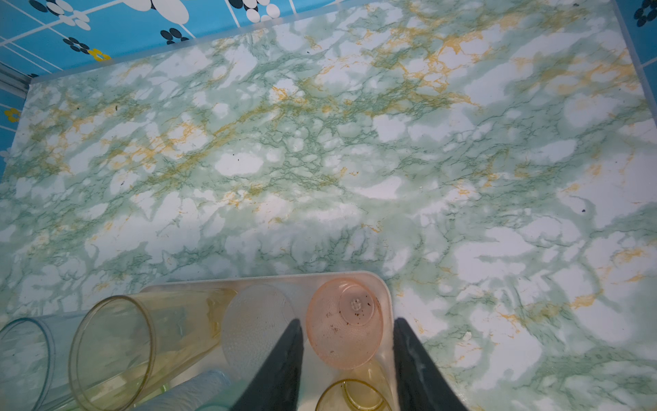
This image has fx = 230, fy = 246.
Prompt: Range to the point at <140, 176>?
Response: 40.5 cm.

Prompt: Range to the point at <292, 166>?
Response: 35.1 cm.

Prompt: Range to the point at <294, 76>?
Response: 38.6 cm.

